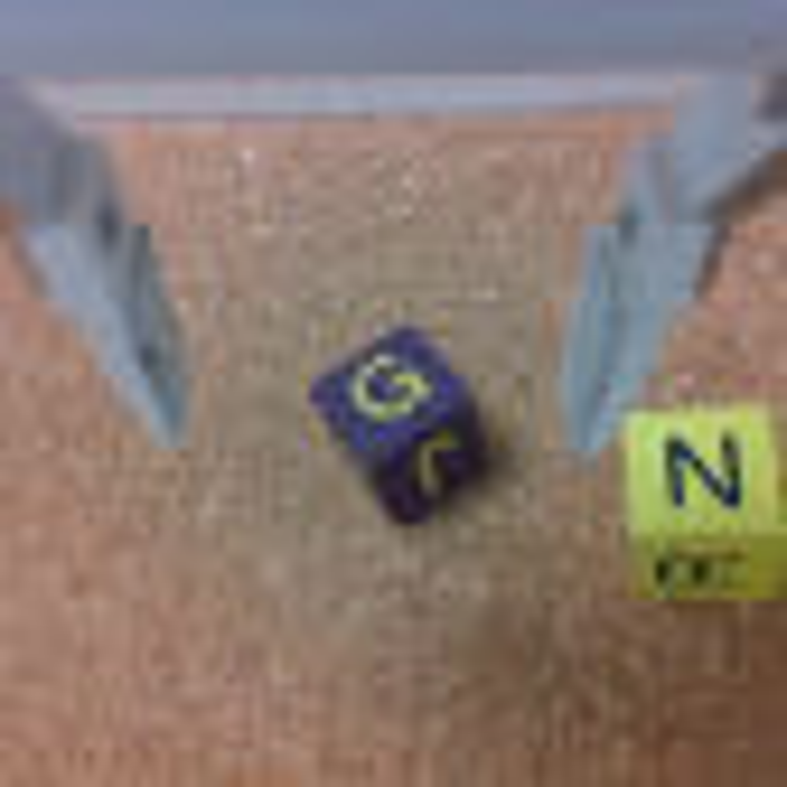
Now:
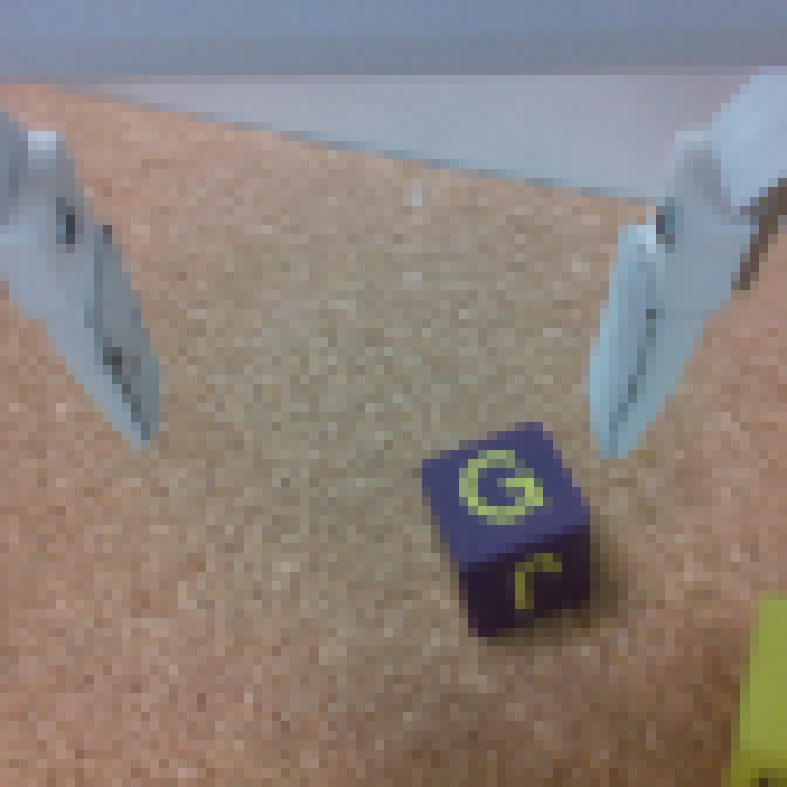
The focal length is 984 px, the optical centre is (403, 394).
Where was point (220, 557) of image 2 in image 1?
[146, 523]
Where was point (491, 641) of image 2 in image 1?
[411, 526]
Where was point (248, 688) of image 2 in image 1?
[202, 628]
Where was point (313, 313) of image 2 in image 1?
[176, 283]
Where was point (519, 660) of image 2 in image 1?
[440, 535]
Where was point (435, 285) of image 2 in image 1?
[284, 230]
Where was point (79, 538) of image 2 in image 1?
[5, 542]
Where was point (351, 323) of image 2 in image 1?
[214, 283]
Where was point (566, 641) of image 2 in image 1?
[476, 509]
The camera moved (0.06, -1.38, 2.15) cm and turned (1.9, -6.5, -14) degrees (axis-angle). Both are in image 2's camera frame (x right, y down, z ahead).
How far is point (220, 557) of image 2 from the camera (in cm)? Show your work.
In image 1: (146, 523)
Lens distortion: small
Without the rotation = (146, 523) rotated by (-1.9, 6.5, 14) degrees = (234, 501)
Disparity in y = 501 - 557 = -56 px
Pixels from centre = 501 - 394 = 107 px
Depth = (focal length * move down - pixels from centre * move ahead) / disparity = (984 * (-1.38) - 107 * 2.15) / (-56) = (-1357.92 - 230.05) / (-56) = -1587.97 / (-56) = 28.4 cm
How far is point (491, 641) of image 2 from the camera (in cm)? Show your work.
In image 1: (411, 526)
Lens distortion: small
Without the rotation = (411, 526) rotated by (-1.9, 6.5, 14) degrees = (486, 572)
Disparity in y = 572 - 641 = -69 px
Pixels from centre = 572 - 394 = 178 px
Depth = (focal length * move down - pixels from centre * move ahead) / disparity = (984 * (-1.38) - 178 * 2.15) / (-69) = (-1357.92 - 382.7) / (-69) = -1740.62 / (-69) = 25.2 cm
